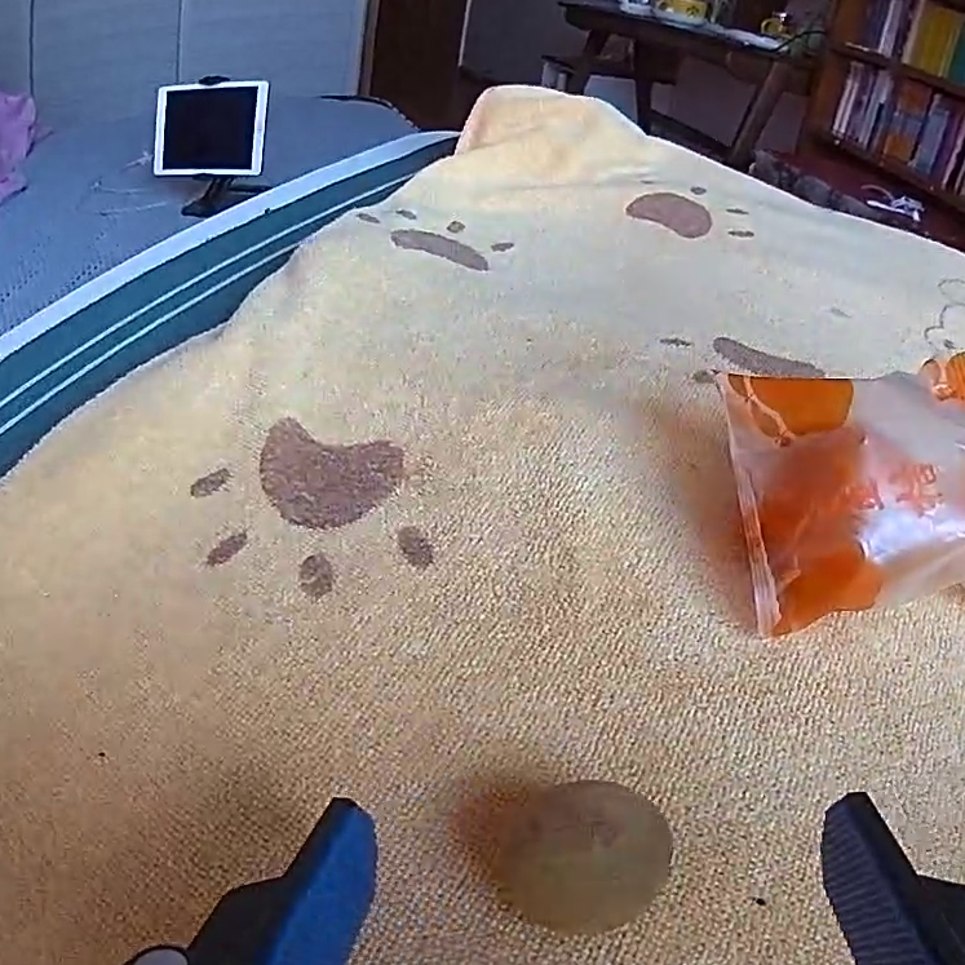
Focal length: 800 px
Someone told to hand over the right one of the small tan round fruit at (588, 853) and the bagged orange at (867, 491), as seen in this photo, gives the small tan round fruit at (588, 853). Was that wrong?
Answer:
Yes
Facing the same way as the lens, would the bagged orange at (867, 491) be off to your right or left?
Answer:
Right
